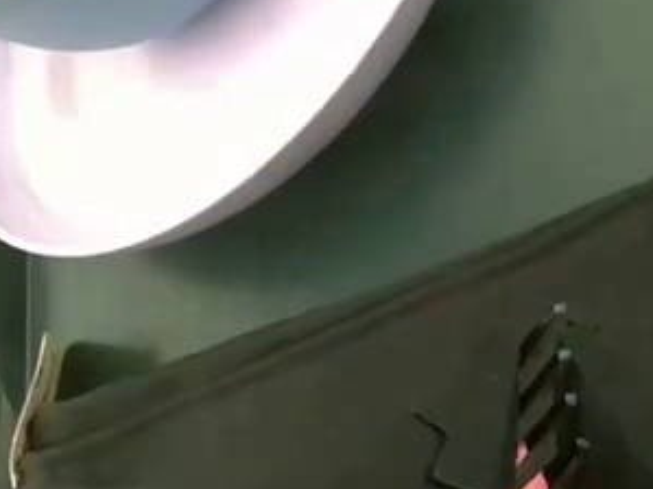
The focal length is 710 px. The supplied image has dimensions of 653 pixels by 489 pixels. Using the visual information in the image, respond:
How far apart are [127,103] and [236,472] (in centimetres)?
15.8

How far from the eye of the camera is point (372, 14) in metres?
0.224

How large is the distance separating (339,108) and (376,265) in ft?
0.159

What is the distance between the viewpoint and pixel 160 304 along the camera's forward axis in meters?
0.264

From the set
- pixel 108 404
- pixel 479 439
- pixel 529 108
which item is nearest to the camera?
pixel 479 439

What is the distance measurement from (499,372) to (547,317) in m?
0.091

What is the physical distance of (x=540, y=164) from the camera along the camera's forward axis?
18.8cm

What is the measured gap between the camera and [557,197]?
0.598ft

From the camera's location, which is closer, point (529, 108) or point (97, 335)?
point (529, 108)

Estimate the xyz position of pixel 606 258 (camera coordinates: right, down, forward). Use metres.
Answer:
(0.068, 0.004, 0.163)

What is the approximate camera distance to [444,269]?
0.193 m

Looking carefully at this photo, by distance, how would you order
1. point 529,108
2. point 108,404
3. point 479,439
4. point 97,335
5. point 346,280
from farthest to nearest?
point 97,335
point 108,404
point 346,280
point 529,108
point 479,439

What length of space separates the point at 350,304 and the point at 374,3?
3.77 inches

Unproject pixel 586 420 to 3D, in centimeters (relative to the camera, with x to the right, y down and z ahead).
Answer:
(3.1, 2.1, 8.1)

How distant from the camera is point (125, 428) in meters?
0.238

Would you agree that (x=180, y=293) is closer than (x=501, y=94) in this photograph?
No

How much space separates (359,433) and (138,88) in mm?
175

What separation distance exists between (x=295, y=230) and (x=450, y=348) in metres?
0.075

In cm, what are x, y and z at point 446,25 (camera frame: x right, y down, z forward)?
(3.8, -7.0, 22.1)

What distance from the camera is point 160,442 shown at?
0.752ft

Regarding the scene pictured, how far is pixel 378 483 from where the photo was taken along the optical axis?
60 millimetres

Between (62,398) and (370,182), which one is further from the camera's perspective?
(62,398)

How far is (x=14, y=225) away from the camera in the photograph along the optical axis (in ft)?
0.878
